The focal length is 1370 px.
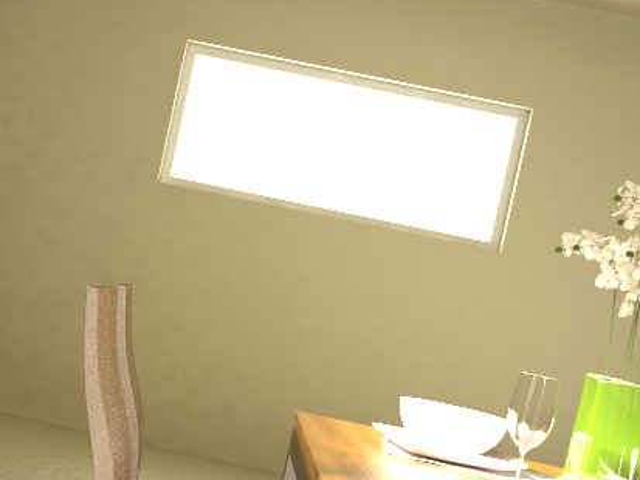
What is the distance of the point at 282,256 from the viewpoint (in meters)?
8.05

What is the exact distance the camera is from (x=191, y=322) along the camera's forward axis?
801 cm

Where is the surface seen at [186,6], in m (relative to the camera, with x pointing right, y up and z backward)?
(-0.78, 1.35, -8.06)

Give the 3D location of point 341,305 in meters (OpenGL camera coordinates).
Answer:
(0.12, -0.38, -8.06)

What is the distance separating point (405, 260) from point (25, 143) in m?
2.32

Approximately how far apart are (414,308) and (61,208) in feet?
7.03

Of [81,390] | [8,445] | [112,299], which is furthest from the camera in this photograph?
[81,390]

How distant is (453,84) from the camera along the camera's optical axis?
8128mm

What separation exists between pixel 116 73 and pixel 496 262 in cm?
246

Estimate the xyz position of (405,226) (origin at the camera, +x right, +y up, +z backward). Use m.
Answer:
(0.49, 0.07, -8.18)

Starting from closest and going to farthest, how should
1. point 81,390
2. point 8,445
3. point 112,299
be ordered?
1. point 112,299
2. point 8,445
3. point 81,390

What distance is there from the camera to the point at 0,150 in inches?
314

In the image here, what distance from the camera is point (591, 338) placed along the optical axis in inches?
320

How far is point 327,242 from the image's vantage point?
8062 mm

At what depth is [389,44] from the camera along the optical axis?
320 inches

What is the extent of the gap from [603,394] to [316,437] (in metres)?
0.61

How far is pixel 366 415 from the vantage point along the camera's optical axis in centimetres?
805

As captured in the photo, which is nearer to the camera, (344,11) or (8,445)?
(8,445)

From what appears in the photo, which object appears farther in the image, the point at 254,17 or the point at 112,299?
the point at 254,17

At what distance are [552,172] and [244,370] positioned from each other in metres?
2.10

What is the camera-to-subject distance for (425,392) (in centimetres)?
807

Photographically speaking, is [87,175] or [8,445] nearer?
[8,445]

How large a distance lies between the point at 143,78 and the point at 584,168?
2.59 m
